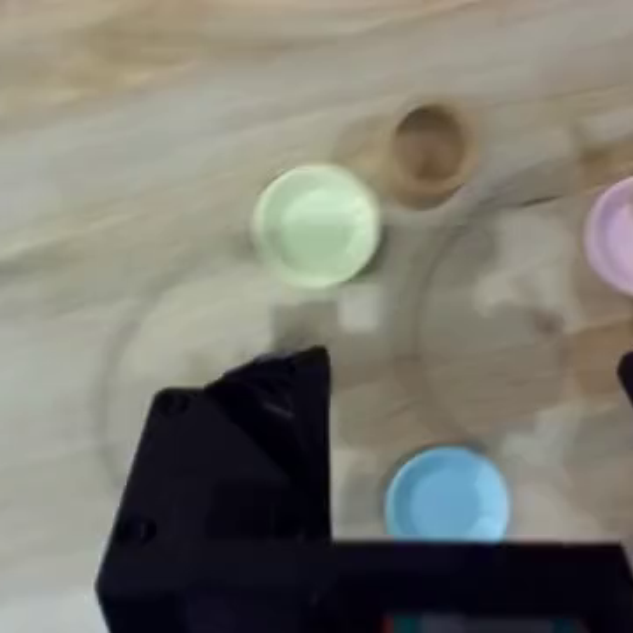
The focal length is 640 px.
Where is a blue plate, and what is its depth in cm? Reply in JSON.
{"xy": [443, 493], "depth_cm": 42.2}
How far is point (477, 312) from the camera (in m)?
0.426
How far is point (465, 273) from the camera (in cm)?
42.5
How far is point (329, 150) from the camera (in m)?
0.424
